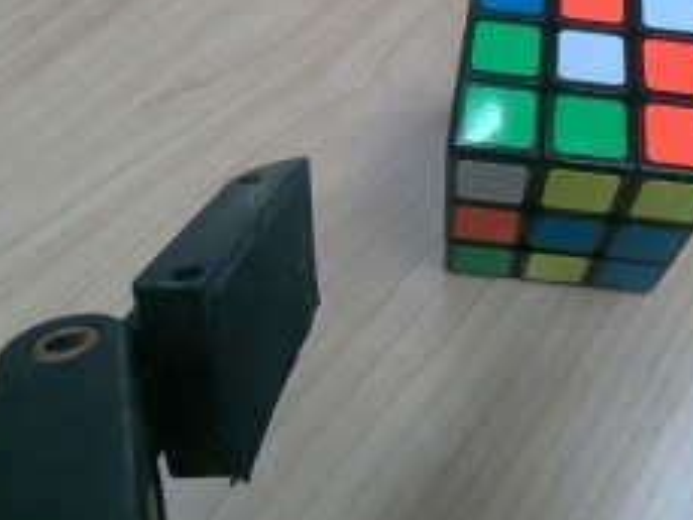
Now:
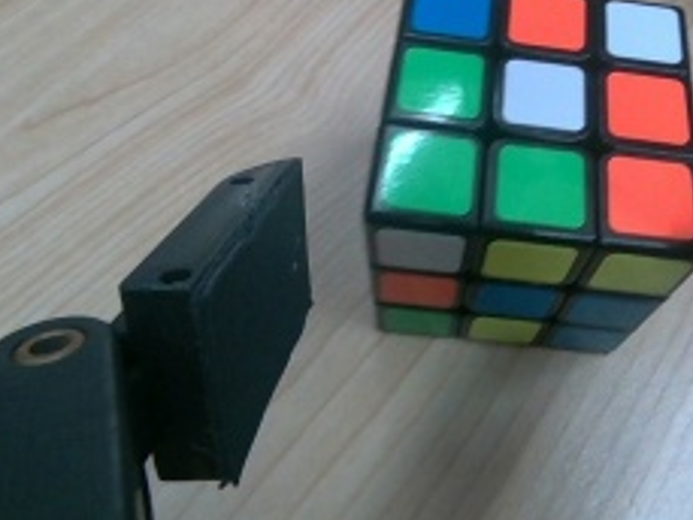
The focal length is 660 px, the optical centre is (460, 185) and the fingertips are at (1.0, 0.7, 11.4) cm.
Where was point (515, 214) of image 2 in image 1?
[570, 147]
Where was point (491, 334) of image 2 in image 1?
[545, 272]
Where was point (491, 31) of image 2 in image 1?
[546, 9]
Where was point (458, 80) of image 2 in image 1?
[520, 46]
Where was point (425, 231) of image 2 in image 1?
[496, 162]
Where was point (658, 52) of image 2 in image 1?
[685, 24]
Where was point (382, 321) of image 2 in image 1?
[451, 261]
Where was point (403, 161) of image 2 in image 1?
[478, 109]
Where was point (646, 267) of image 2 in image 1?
[678, 193]
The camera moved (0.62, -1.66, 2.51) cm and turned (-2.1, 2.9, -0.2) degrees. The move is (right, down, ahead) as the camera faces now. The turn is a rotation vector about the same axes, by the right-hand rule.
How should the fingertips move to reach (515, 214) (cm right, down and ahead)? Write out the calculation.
In image 1: (570, 147)
Lens distortion: small
Without the rotation = (570, 147) rotated by (2.1, -2.9, 0.2) degrees = (536, 123)
Parallax in y = 123 − 214 = -91 px
Pixels from centre = 123 − 185 = -62 px
Depth = (focal length × move down − pixels from centre × move ahead) ÷ parallax = (660 × (-1.66) − (-62) × 2.51) ÷ (-91) = (-1095.6 − (-155.62)) ÷ (-91) = -939.98 ÷ (-91) = 10.3 cm
Right of the camera = (x − centre x) × depth ÷ focal length = (515 − 460) × 10.3 ÷ 660 = 0.9 cm
Down from the camera = (y − centre y) × depth ÷ focal length = (214 − 185) × 10.3 ÷ 660 = 0.5 cm
From the fingertips = (right, down, depth) − fingertips = (0.9, 0.5, 10.3) − (1.0, 0.7, 11.4) = (-0.1, -0.2, -1.1) cm
Would the fingertips close on that exact spot? yes
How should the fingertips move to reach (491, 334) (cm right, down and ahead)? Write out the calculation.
In image 1: (545, 272)
Lens distortion: small
Without the rotation = (545, 272) rotated by (2.1, -2.9, 0.2) degrees = (511, 247)
Parallax in y = 247 − 334 = -87 px
Pixels from centre = 247 − 185 = 62 px
Depth = (focal length × move down − pixels from centre × move ahead) ÷ parallax = (660 × (-1.66) − 62 × 2.51) ÷ (-87) = (-1095.6 − 155.62) ÷ (-87) = -1251.22 ÷ (-87) = 14.4 cm
Right of the camera = (x − centre x) × depth ÷ focal length = (491 − 460) × 14.4 ÷ 660 = 0.7 cm
Down from the camera = (y − centre y) × depth ÷ focal length = (334 − 185) × 14.4 ÷ 660 = 3.3 cm
From the fingertips = (right, down, depth) − fingertips = (0.7, 3.3, 14.4) − (1.0, 0.7, 11.4) = (-0.3, 2.6, 3.0) cm
Would the fingertips close on that exact spot? no
